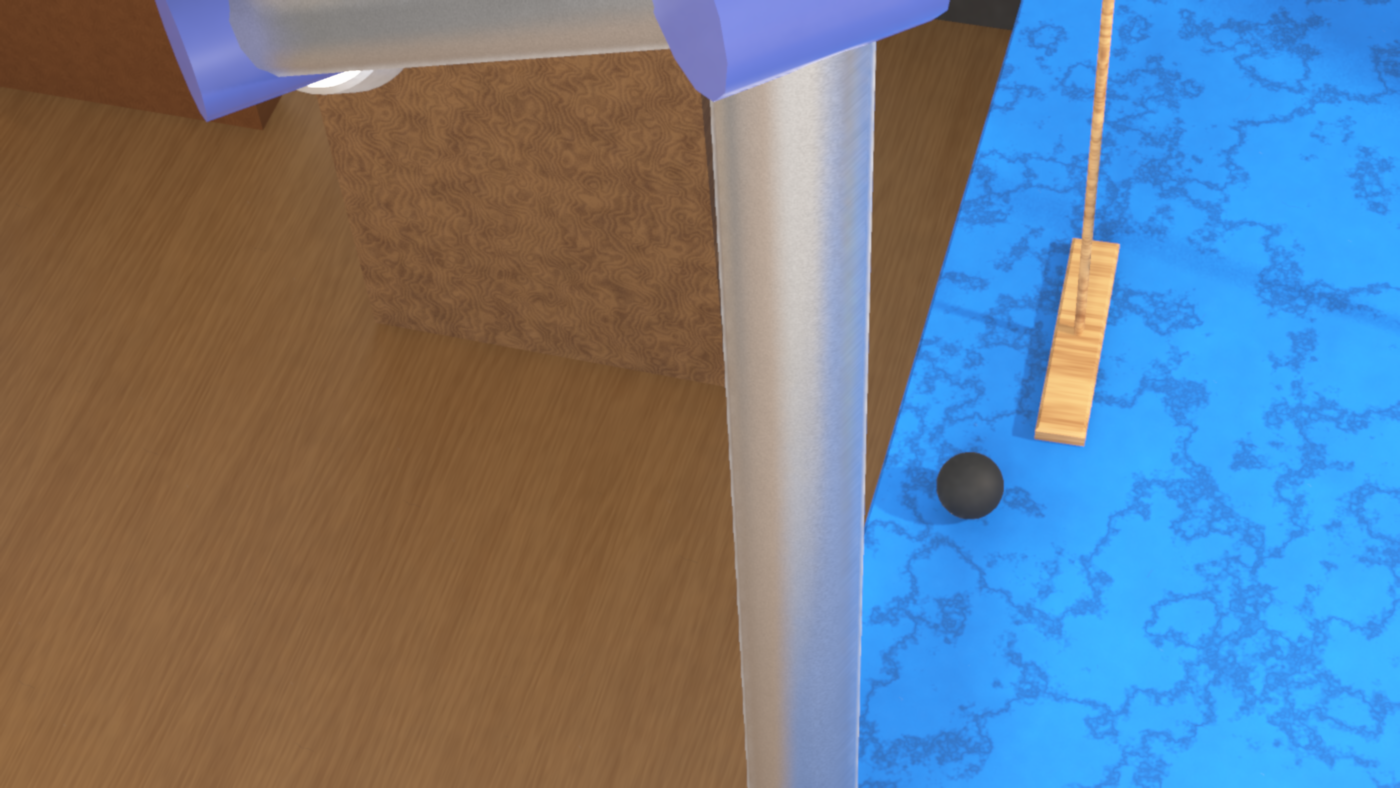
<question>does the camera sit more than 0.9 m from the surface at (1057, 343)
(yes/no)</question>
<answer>yes</answer>
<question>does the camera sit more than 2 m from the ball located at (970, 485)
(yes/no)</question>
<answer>no</answer>
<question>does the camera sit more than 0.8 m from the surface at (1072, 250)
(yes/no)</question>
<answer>yes</answer>
